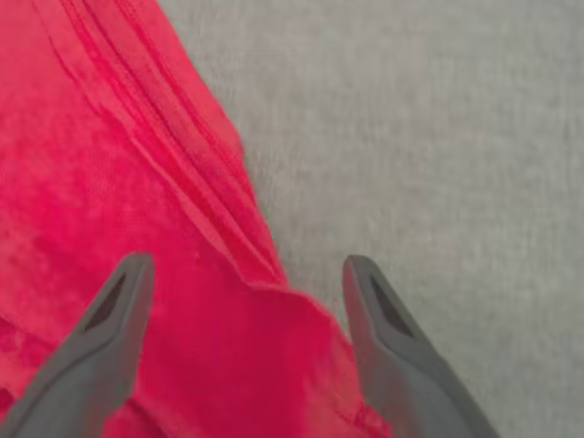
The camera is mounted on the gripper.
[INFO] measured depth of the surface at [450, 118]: 18.8 cm
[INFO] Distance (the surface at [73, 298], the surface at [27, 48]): 10.9 cm
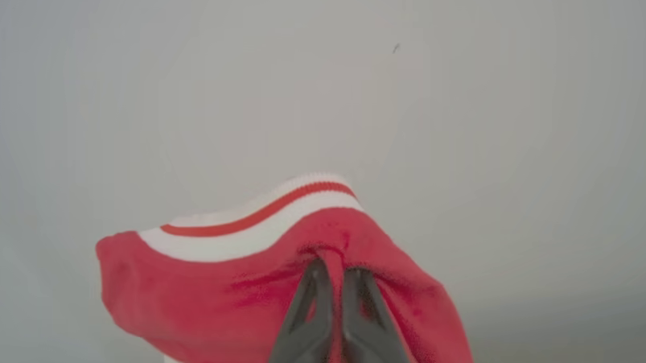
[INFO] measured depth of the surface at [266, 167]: 47.4 cm
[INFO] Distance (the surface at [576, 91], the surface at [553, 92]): 2.3 cm
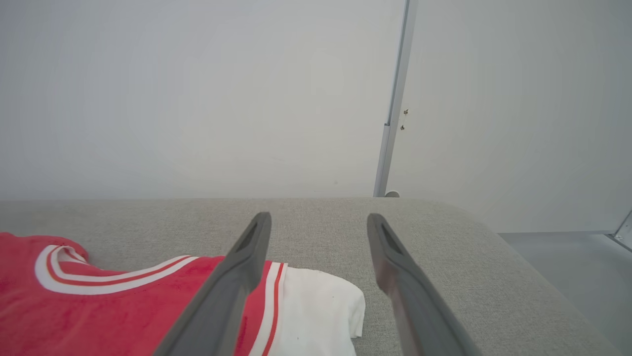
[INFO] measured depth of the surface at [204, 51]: 45.1 cm
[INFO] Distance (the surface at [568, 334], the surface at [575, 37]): 69.9 cm
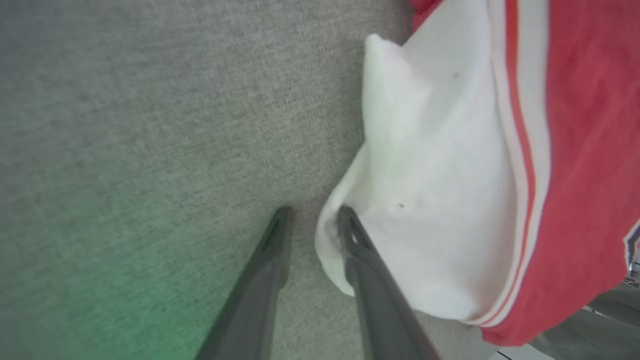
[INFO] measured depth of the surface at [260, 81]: 8.0 cm
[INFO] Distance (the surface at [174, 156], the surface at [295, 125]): 4.0 cm
